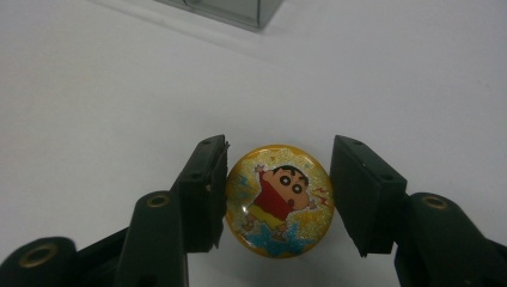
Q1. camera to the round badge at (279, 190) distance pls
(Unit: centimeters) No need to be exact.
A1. around 9 centimeters

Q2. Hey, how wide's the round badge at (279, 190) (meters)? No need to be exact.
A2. around 0.04 meters

